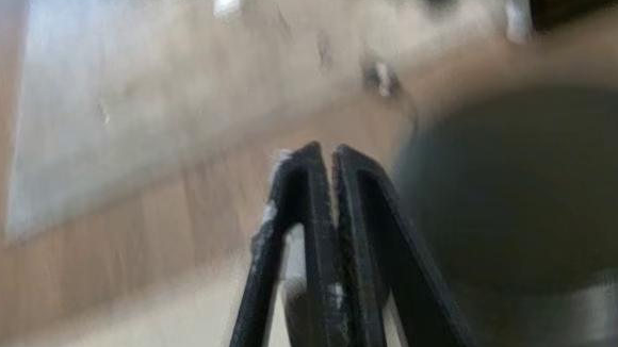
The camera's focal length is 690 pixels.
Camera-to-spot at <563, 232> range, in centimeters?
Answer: 23 cm
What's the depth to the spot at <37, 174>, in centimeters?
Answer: 212 cm
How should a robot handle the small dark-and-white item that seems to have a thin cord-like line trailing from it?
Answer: Gently, without snagging the line
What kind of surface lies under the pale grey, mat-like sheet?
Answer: A brown, wood-look surface
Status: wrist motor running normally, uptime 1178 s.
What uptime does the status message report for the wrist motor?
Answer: The reported uptime is 1178 s.
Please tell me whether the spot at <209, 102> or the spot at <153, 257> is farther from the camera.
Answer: the spot at <209, 102>
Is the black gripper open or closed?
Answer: The gripper is closed or very nearly closed, with its fingertips almost touching.
